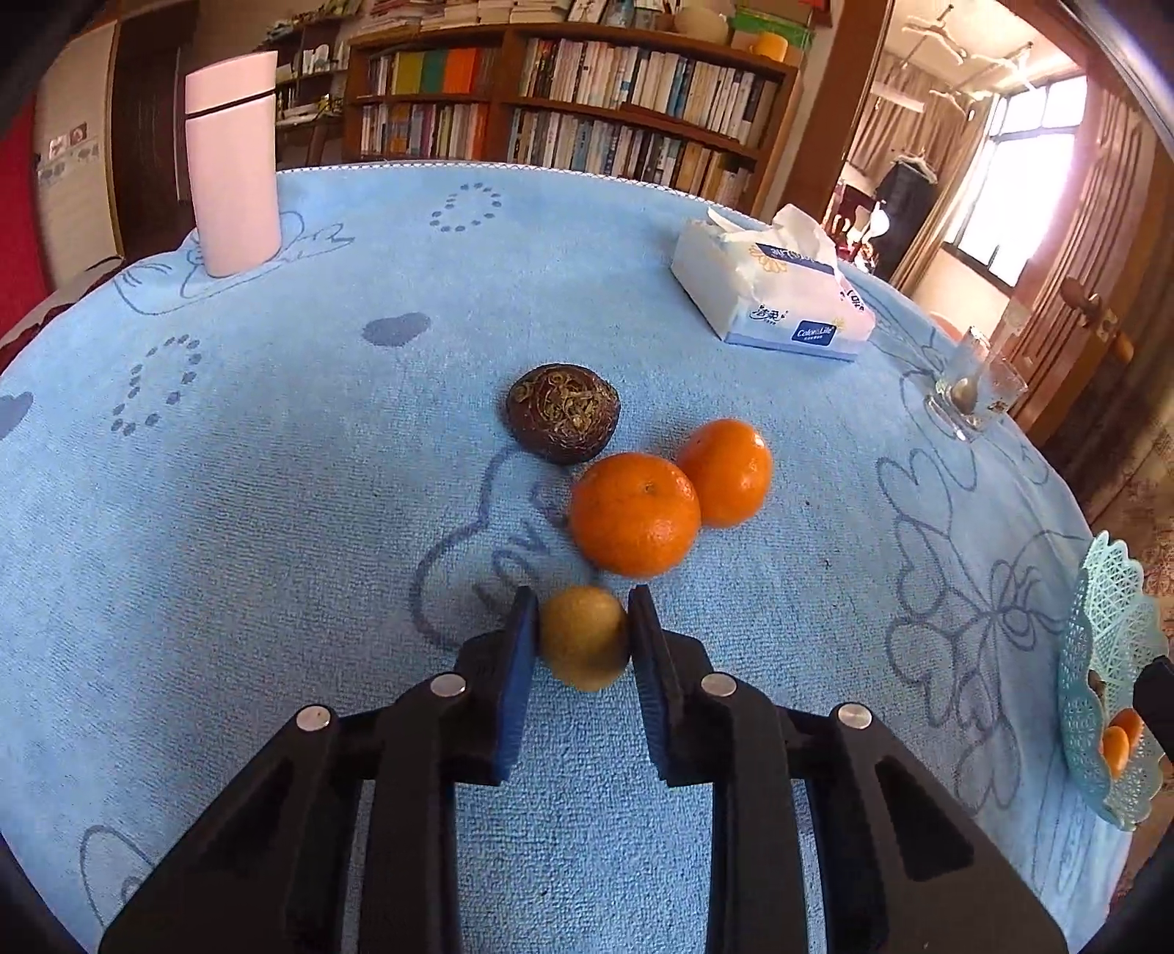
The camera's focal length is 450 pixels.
Could the gripper sweep through the whole left half of the photo and hit the part of the blue towel located at x=271, y=494? Yes
When the blue towel located at x=271, y=494 is dragged toward the photo's centre, which side of it leads, left or right? Right
